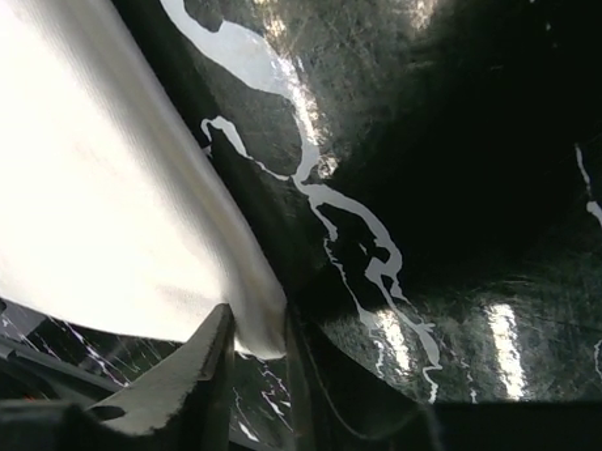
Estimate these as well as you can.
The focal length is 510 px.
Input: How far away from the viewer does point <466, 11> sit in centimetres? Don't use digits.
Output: Eight centimetres
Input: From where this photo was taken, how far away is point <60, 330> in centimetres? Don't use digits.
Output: Thirty centimetres
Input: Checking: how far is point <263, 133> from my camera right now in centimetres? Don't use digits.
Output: Eleven centimetres
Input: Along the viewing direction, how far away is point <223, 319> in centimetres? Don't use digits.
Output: Thirteen centimetres
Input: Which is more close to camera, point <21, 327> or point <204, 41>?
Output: Point <204, 41>
